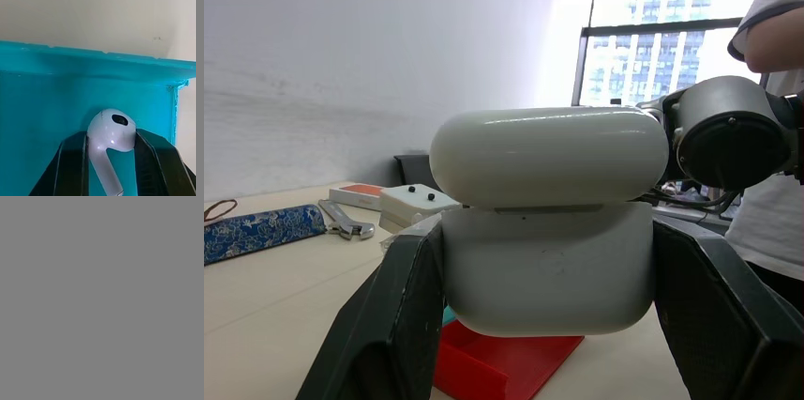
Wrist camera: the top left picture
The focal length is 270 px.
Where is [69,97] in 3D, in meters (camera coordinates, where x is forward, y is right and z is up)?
(0.112, -0.012, 0.000)

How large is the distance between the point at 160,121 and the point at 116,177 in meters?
0.040

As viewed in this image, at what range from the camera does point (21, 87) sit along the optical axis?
108mm

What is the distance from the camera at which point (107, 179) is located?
0.307 feet

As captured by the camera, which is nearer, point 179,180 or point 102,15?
point 179,180

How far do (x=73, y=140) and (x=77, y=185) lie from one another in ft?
0.071

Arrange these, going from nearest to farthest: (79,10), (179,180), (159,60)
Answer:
(179,180) < (159,60) < (79,10)

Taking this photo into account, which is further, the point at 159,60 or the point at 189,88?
the point at 189,88

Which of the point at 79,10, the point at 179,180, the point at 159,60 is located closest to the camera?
the point at 179,180

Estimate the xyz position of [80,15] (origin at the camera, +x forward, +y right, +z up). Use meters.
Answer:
(0.118, -0.007, 0.035)

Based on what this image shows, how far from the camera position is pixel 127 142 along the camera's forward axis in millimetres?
93

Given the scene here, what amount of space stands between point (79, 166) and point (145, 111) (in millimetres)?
60

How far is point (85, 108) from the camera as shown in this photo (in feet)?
0.369

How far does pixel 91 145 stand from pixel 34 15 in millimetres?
60

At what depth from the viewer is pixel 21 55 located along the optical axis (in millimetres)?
85

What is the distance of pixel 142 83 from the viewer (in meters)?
0.123

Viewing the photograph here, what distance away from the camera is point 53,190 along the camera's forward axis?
0.208ft

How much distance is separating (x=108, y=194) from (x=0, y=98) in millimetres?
54

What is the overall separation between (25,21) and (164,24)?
0.199 ft

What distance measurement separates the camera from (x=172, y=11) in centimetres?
12.6

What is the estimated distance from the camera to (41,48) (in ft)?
0.280

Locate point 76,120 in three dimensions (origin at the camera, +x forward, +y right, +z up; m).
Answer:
(0.111, -0.009, -0.009)

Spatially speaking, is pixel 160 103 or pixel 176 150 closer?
pixel 176 150
